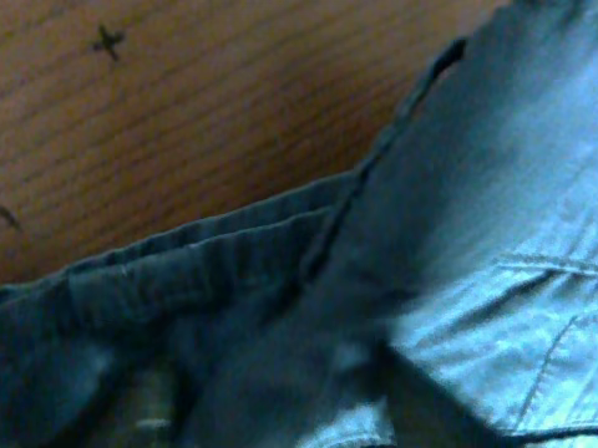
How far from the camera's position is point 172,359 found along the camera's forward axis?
8.6cm

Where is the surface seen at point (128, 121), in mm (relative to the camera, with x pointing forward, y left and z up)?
(78, 34, 20)

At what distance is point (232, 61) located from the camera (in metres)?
0.08

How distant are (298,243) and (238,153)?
24 millimetres

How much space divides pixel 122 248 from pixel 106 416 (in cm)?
3.6

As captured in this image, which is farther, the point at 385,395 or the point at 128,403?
the point at 385,395

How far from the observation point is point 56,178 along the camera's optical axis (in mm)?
76

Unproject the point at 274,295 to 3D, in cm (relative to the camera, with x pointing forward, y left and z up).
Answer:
(9.3, 0.6, -1.6)

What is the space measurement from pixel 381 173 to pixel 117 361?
72 millimetres

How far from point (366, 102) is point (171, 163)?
4.7 cm

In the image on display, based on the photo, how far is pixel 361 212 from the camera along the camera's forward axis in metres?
0.10

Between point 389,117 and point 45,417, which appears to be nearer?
point 45,417

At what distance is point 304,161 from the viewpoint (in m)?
0.10

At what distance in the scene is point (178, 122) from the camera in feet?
0.27

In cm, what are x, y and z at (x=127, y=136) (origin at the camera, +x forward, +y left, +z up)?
(7.9, 3.4, 1.7)

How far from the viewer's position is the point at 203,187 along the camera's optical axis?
0.09 meters

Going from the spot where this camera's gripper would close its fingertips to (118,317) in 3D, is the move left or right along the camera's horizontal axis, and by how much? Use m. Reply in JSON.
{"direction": "left", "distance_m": 0.031}

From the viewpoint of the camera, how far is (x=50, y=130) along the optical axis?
7.3 centimetres

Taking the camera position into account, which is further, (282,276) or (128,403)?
(282,276)

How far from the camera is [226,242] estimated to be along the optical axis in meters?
0.09

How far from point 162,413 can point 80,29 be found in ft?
0.24

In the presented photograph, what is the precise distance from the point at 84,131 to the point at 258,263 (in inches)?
1.75

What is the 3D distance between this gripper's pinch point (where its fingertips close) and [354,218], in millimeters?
40

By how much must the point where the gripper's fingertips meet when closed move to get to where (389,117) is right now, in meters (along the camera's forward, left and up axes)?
(0.004, -0.028, 0.060)
